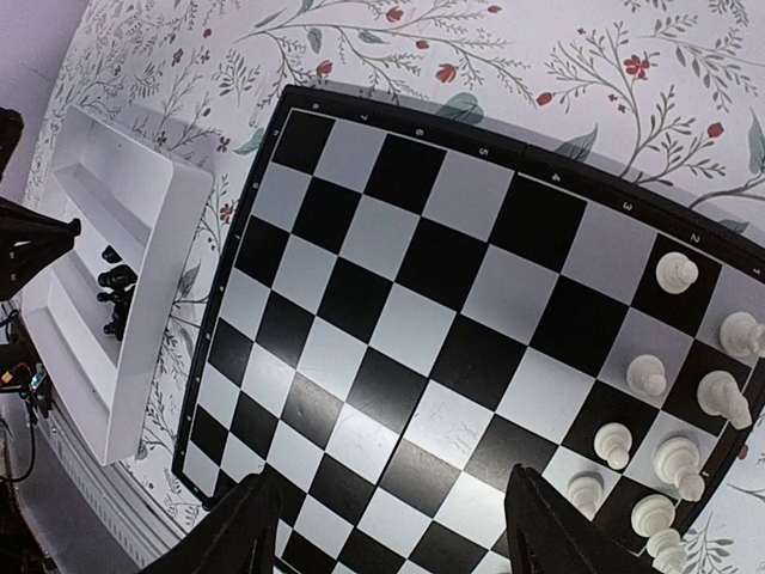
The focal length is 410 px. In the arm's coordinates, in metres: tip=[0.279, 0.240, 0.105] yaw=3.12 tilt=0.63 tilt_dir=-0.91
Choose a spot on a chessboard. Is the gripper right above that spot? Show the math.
Chessboard: at (436, 298)
Spot straight below the gripper: (467, 412)
Offset right in the image ~ -0.013 m
Offset up in the image ~ 0.049 m
Image right, in the arm's axes = (cos(yaw), sin(yaw)) = (cos(3.12), sin(3.12)) = (-1.000, 0.022)
Image up, in the arm's axes = (-sin(yaw), cos(yaw)) = (-0.022, -1.000)
Move = offset right * image right + offset up * image up = -0.013 * (-1.000, 0.022) + 0.049 * (-0.022, -1.000) = (0.012, -0.049) m
New position = tip + move = (0.279, 0.240) + (0.012, -0.049) = (0.291, 0.191) m
Length of the move = sqrt(0.012**2 + (-0.049)**2) = 0.050 m
Lined up (within 0.02 m)? 0.050 >= 0.02, so no
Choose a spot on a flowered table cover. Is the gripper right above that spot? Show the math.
Flowered table cover: at (641, 89)
Spot straight below the gripper: (467, 412)
Offset right in the image ~ 0.088 m
Offset up in the image ~ 0.142 m
Image right, in the arm's axes = (cos(yaw), sin(yaw)) = (cos(3.12), sin(3.12)) = (-1.000, 0.022)
Image up, in the arm's axes = (-sin(yaw), cos(yaw)) = (-0.022, -1.000)
Move = offset right * image right + offset up * image up = 0.088 * (-1.000, 0.022) + 0.142 * (-0.022, -1.000) = (-0.091, -0.140) m
New position = tip + move = (0.279, 0.240) + (-0.091, -0.140) = (0.188, 0.100) m
Length of the move = sqrt((-0.091)**2 + (-0.140)**2) = 0.167 m
Lined up (within 0.02 m)? 0.167 >= 0.02, so no
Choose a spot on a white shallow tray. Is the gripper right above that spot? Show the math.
White shallow tray: at (136, 200)
Spot straight below the gripper: (467, 412)
Offset right in the image ~ -0.272 m
Offset up in the image ~ 0.136 m
Image right, in the arm's axes = (cos(yaw), sin(yaw)) = (cos(3.12), sin(3.12)) = (-1.000, 0.022)
Image up, in the arm's axes = (-sin(yaw), cos(yaw)) = (-0.022, -1.000)
Move = offset right * image right + offset up * image up = -0.272 * (-1.000, 0.022) + 0.136 * (-0.022, -1.000) = (0.269, -0.142) m
New position = tip + move = (0.279, 0.240) + (0.269, -0.142) = (0.548, 0.098) m
Length of the move = sqrt(0.269**2 + (-0.142)**2) = 0.304 m
Lined up (within 0.02 m)? 0.304 >= 0.02, so no
